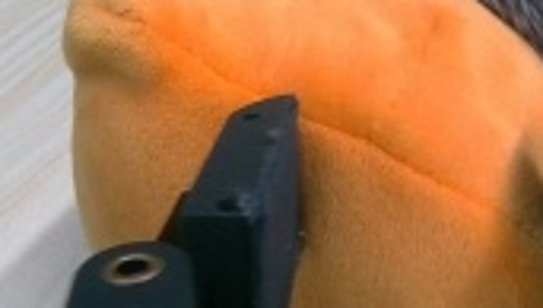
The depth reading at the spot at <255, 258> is 7.3 cm.
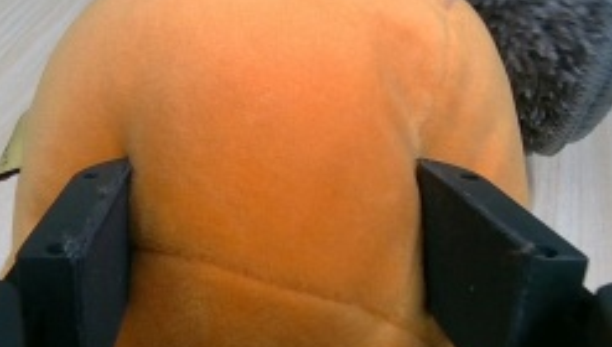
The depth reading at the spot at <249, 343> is 8.2 cm.
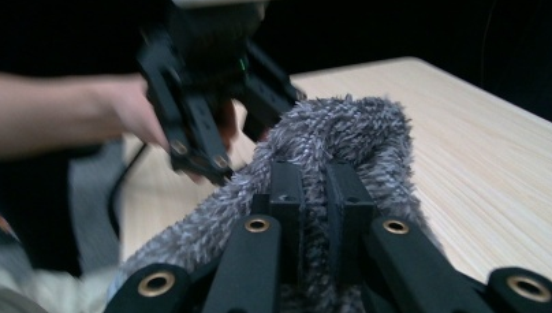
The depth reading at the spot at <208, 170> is 16.7 cm.
